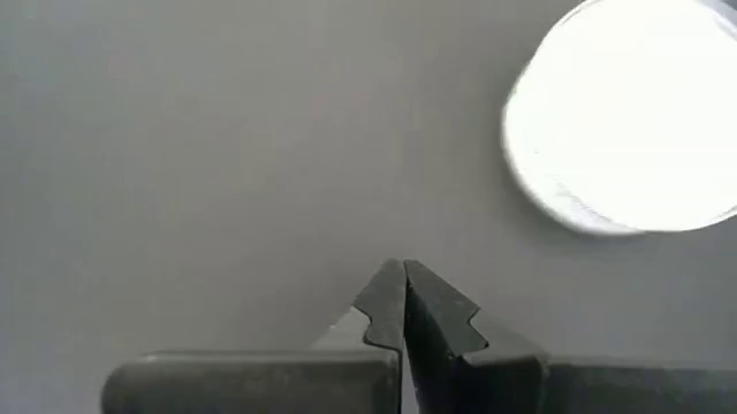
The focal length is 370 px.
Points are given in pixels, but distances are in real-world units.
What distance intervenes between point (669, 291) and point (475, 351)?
0.14 metres

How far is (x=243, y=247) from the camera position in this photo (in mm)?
152

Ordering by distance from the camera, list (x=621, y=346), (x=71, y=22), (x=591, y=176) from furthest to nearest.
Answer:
(x=71, y=22)
(x=621, y=346)
(x=591, y=176)

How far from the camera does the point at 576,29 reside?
0.13 m

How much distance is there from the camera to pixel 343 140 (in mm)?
159

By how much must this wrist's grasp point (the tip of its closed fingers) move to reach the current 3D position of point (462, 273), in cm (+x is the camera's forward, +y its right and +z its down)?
(4.1, 2.7, 0.8)

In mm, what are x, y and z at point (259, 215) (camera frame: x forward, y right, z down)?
(154, -45, 3)

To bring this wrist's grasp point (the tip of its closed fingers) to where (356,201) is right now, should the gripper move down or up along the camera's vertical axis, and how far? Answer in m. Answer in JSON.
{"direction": "up", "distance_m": 0.021}

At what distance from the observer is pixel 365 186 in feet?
0.51

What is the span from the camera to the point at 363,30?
0.548 feet

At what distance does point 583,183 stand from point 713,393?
0.10 metres

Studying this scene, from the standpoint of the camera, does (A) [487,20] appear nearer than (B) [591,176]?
No

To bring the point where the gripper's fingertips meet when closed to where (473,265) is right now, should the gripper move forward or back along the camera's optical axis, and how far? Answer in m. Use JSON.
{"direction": "forward", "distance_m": 0.042}

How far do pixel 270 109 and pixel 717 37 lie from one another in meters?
0.17

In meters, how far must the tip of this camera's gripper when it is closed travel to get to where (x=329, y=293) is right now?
0.05

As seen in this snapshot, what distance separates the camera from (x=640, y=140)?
124mm

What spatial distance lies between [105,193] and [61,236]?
2.4 centimetres

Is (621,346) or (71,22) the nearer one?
(621,346)

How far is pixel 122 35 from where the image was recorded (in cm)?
16.6

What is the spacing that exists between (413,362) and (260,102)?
0.408 feet

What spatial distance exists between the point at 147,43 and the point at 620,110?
0.632 ft

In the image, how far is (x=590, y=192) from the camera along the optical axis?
4.78 inches

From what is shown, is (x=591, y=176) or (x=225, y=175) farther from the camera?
(x=225, y=175)

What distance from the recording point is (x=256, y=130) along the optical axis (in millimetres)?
159

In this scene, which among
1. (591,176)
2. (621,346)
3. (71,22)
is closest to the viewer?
(591,176)

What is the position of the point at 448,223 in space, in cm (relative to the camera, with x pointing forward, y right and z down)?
(15.4, 3.2, 0.6)

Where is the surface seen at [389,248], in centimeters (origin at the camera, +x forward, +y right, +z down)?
(15.2, 0.8, 1.6)
